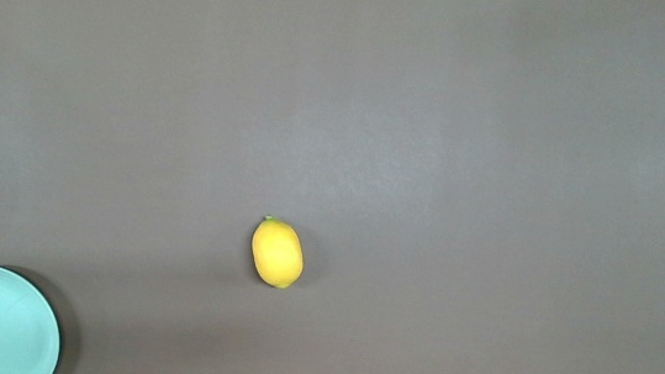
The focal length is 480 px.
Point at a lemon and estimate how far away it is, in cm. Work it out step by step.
Pixel: (274, 241)
Edges: (271, 217), (283, 287)
Apparent span = √((283 - 271)² + (287 - 217)²) = 71 px
Physical span ≈ 9.0 cm
Distance = focal length · physical span / apparent span = 480 · 9.0 / 71 = 60.8 cm
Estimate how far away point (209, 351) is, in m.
0.649
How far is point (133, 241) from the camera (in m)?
0.628
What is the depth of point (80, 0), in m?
0.591
